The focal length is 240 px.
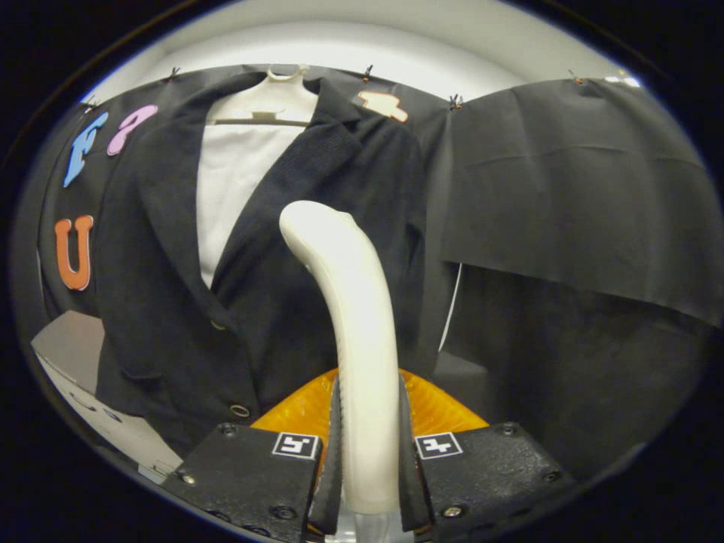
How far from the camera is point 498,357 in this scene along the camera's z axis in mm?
621

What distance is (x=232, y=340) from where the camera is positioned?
0.171m

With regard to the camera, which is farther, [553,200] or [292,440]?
[553,200]

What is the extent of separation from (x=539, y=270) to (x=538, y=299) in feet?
0.337

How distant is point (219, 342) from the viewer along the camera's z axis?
17.0 cm

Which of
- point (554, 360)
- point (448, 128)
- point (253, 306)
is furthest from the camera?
point (448, 128)

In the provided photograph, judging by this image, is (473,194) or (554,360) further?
(473,194)

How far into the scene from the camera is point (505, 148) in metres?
0.570

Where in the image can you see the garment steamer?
[355, 317]

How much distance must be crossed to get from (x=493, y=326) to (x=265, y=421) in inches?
29.38

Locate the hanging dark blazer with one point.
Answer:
[276,282]

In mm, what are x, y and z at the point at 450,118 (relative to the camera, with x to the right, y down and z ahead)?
(352, -723, 751)

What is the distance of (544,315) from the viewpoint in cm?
50.6

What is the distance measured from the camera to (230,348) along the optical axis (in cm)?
17.2

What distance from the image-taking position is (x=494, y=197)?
0.628m

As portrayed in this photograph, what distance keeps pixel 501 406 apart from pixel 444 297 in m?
0.485

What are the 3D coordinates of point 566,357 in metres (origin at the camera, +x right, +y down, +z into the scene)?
(0.512, 0.247, 0.404)

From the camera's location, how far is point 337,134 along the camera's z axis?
0.620 ft

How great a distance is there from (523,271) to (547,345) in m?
0.243
